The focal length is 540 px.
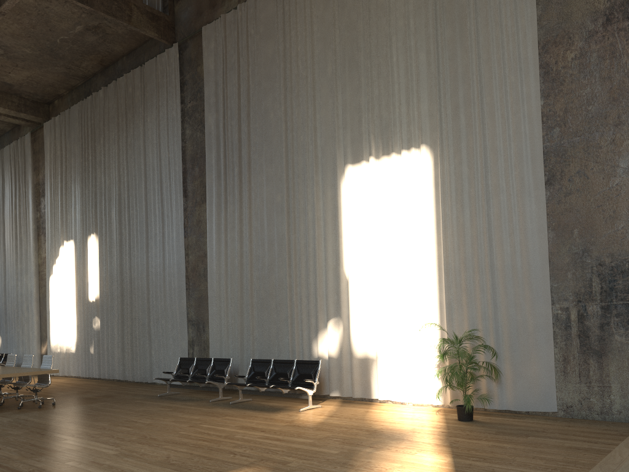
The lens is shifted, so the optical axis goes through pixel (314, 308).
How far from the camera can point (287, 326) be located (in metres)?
11.2

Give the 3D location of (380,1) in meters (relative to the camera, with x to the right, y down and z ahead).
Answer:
(1.18, -5.51, 9.68)

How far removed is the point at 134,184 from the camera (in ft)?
48.7

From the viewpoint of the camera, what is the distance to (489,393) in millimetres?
8366

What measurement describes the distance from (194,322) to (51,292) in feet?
24.8

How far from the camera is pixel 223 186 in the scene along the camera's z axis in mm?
12381

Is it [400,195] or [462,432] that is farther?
[400,195]

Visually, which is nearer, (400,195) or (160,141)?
(400,195)

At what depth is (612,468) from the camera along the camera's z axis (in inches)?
181

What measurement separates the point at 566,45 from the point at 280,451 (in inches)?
275

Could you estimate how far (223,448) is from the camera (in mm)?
6575

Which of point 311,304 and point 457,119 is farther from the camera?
point 311,304

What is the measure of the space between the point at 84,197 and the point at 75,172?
1087mm

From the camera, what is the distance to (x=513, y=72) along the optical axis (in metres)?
8.14

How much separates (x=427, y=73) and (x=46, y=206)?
14416 mm

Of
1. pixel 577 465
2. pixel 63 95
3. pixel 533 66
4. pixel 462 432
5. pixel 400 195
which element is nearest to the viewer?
pixel 577 465

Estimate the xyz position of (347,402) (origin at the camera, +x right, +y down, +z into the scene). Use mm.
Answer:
(625, 1740, 10082)

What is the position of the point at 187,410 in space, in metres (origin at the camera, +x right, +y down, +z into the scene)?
(-2.30, 1.83, 9.76)

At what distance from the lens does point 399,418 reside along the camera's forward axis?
27.0ft

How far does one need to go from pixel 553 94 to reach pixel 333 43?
4400mm

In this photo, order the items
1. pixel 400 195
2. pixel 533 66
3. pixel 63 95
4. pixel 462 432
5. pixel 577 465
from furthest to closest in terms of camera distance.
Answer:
pixel 63 95
pixel 400 195
pixel 533 66
pixel 462 432
pixel 577 465

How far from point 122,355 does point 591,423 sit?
39.6 ft

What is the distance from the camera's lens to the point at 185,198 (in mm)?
13646
